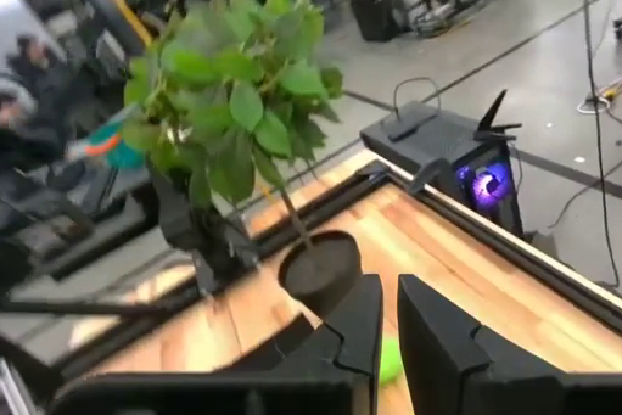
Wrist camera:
Advance the TCP 23 centimetres along its approach direction: would it remain short of the plant pot at column 319, row 273?
=> Yes.
Check: the plant pot at column 319, row 273 lies to the left of the end effector?
=> Yes.
